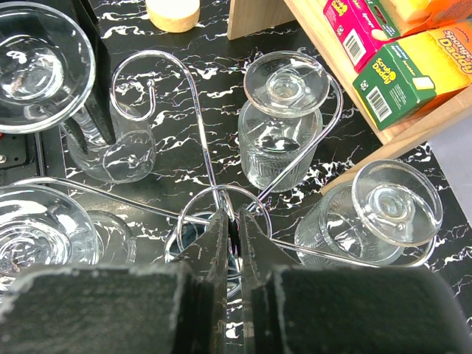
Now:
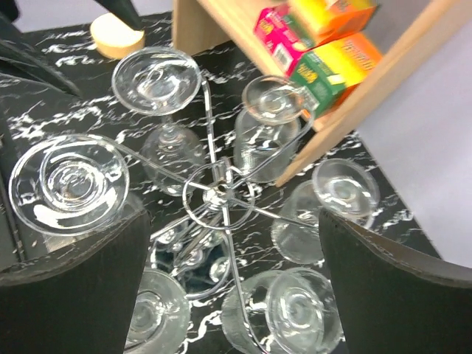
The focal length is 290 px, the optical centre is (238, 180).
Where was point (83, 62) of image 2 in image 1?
[135, 32]
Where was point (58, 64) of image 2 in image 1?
[109, 33]
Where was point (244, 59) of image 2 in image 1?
[307, 43]
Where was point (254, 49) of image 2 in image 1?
[320, 32]
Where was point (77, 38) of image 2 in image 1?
[133, 6]
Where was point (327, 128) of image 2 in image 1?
[398, 142]
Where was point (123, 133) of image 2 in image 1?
[163, 113]
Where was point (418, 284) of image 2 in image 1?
on the gripper
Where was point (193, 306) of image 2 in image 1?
hidden
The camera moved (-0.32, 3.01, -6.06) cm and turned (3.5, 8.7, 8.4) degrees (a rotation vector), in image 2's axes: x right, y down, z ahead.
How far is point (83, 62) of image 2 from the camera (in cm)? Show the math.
Match in image 1: (135, 32)
Lens distortion: small
With the camera's turn undone = (135, 32) rotated by (-3.5, -8.7, -8.4) degrees = (65, 64)
Parallax in x = 65 − 83 = -18 px
Pixels from centre = 65 − 238 = -173 px
Depth = (focal length × move right − pixels from centre × move ahead) ÷ parallax = (290 × (-0.32) − (-173) × (-6.06)) ÷ (-18) = (-92.8 − 1048.38) ÷ (-18) = -1141.18 ÷ (-18) = 63.4 cm
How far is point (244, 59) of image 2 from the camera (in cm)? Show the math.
Match in image 1: (307, 43)
Lens distortion: small
With the camera's turn undone = (307, 43) rotated by (-3.5, -8.7, -8.4) degrees = (242, 61)
Parallax in x = 242 − 244 = -2 px, too small to triangulate
Depth by eye ≈ 74.1 cm
